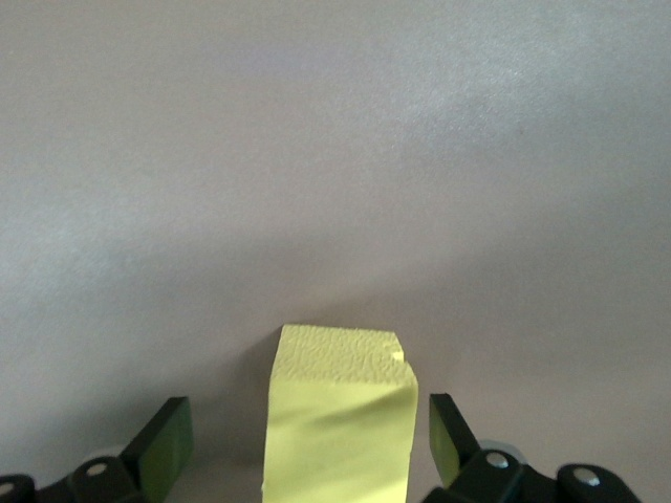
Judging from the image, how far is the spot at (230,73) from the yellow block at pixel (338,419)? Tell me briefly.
Close to 16.2 cm.
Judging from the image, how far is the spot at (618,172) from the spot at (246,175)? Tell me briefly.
Close to 18.8 cm.
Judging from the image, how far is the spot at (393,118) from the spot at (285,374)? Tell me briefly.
Close to 12.9 cm.
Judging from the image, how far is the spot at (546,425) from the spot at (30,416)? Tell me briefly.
Close to 28.4 cm.
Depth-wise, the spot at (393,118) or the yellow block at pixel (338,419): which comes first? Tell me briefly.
Should be the yellow block at pixel (338,419).
